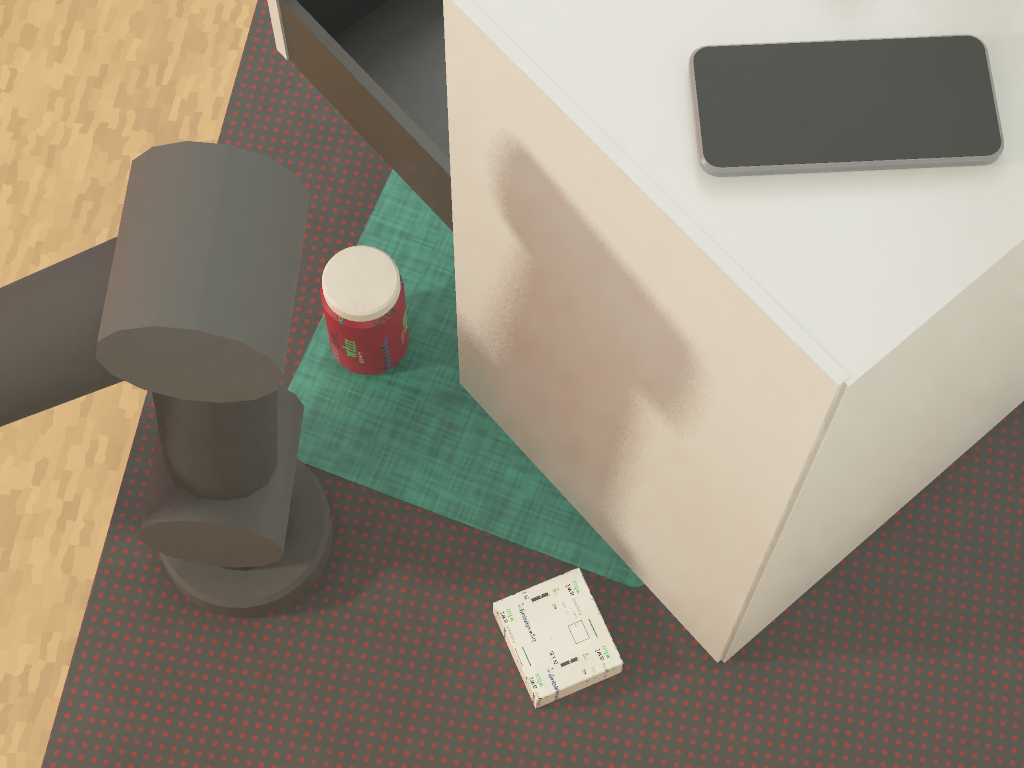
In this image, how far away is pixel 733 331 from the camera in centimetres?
98.7

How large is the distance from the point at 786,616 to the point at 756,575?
234 mm

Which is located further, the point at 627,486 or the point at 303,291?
the point at 303,291

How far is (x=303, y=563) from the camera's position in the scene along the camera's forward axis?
1417 mm

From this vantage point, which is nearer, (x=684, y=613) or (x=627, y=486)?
(x=627, y=486)

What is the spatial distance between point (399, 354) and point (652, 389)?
1.295ft

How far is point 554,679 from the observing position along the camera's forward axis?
139.2 centimetres

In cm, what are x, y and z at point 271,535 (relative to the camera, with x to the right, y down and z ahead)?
(-16.4, 10.4, 128.3)

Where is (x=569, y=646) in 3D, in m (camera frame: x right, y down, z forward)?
(0.043, 0.196, 1.402)

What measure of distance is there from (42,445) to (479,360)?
0.90 m

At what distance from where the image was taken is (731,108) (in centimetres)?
97.5

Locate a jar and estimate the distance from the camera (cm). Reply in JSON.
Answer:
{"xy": [365, 310], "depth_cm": 140.8}

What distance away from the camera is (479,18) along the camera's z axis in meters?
1.00

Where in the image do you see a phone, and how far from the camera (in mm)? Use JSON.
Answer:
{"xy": [844, 105], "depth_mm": 976}

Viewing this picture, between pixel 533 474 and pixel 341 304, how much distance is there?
20.8 cm

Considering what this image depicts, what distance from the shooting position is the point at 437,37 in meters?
1.38

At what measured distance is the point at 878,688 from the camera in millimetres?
1420

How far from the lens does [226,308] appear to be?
0.97m

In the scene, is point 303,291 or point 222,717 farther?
point 303,291
